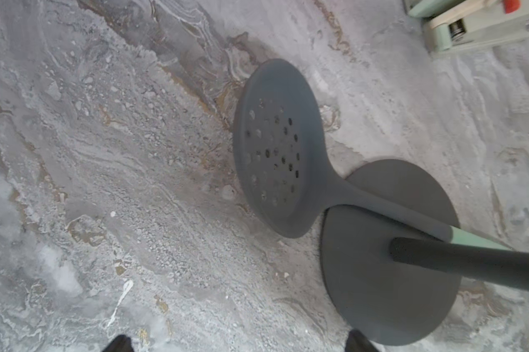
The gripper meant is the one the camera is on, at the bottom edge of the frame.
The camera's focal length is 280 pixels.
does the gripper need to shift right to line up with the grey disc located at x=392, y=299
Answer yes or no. Yes.
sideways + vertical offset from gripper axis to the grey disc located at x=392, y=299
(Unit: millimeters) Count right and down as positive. (119, 83)
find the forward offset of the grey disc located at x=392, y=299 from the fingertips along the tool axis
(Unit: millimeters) 94
